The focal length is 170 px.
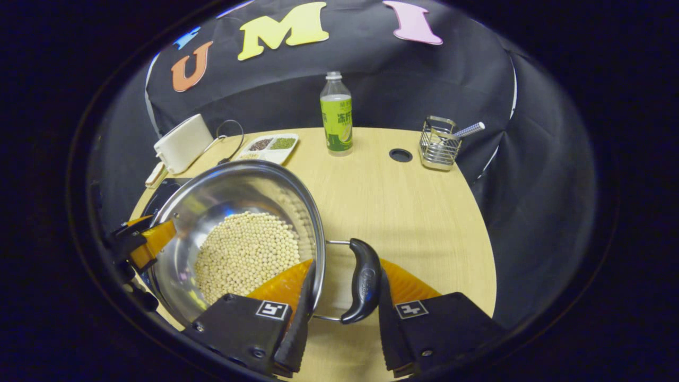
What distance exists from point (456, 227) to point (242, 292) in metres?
0.338

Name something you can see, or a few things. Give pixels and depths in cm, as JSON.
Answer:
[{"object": "pot", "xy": [238, 191], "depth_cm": 21.6}]

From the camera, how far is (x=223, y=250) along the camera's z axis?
0.606 ft

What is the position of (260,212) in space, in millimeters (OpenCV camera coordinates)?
(-117, 28, 225)

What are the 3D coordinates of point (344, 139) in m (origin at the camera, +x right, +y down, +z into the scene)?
(0.007, -0.138, 0.356)

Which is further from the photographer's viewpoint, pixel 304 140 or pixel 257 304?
pixel 304 140

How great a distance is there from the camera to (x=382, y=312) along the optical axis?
0.217 ft

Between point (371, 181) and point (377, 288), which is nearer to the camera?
point (377, 288)

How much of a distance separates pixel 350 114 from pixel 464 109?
0.501 metres

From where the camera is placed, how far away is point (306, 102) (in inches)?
20.24

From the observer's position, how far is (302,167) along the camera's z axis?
0.368m

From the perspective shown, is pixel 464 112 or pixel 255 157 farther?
pixel 464 112

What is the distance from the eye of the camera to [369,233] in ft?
0.818

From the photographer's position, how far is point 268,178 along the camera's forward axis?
194 mm

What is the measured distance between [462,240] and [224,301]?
1.021 ft

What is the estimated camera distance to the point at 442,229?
0.785 ft

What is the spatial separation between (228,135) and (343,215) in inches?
27.24

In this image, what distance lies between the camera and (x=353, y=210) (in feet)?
0.924
